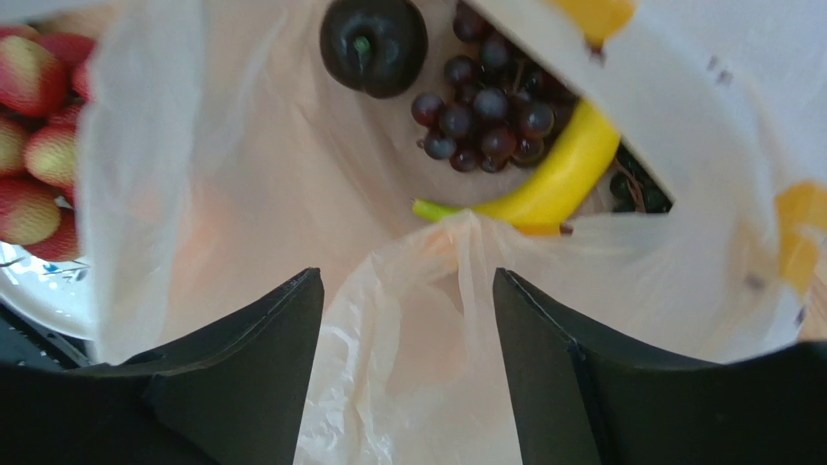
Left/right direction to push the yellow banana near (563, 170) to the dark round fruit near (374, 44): left.
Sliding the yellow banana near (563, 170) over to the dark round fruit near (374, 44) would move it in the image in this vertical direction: up.
